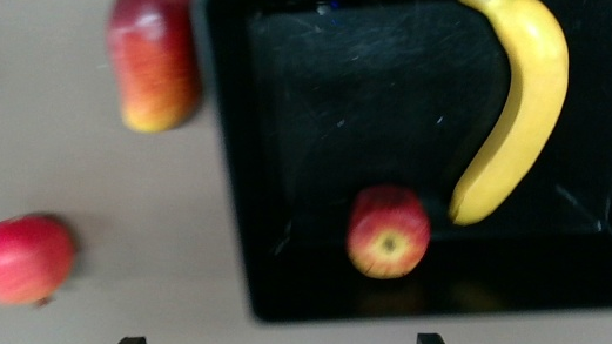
Tell me how wide the red apple at (389,223) is.

6.3 centimetres

What is the direct line distance between the box at (352,82) and the red apple at (389,223)?

11.7 centimetres

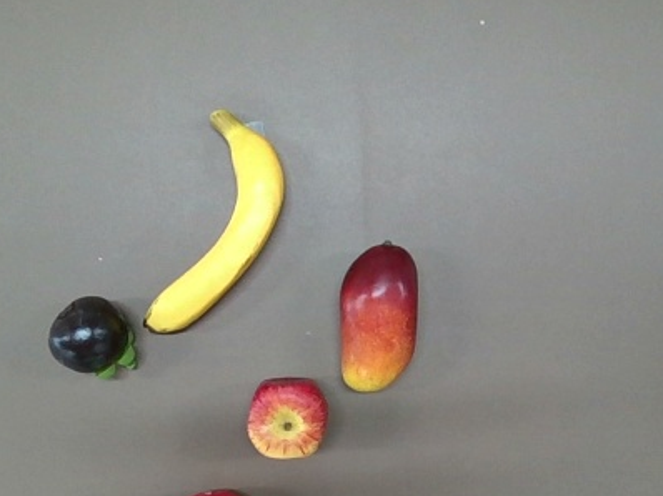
Tell me how wide the small red apple at (289,408) is.

6.1 centimetres

What is the direct line distance between the banana at (210,277) and the small red apple at (289,408)?

12.4 centimetres

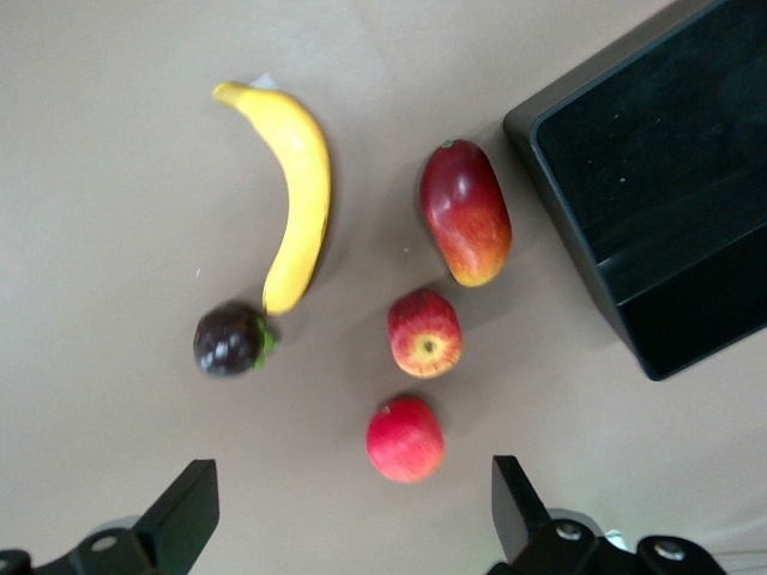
What is the direct line distance between the small red apple at (405,442) and the yellow banana at (285,126)?

29.4 centimetres

